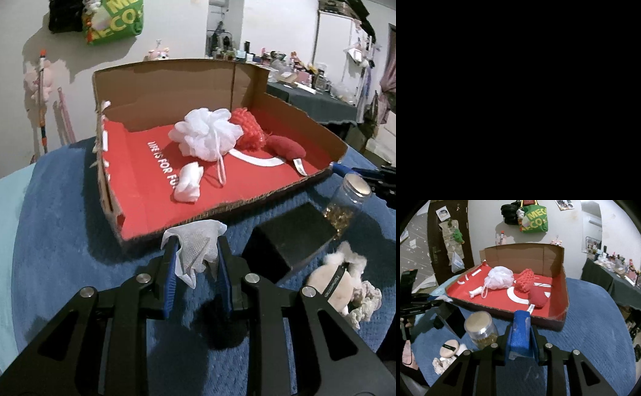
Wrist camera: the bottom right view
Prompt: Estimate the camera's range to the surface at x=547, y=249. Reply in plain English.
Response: Looks like 0.307 m.

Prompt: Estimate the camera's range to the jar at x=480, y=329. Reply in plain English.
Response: Looks like 0.098 m.

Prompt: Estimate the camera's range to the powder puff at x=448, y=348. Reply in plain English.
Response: Looks like 0.121 m.

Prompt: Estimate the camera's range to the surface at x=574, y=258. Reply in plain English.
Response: Looks like 0.991 m.

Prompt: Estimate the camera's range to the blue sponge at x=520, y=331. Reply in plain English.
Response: Looks like 0.109 m.

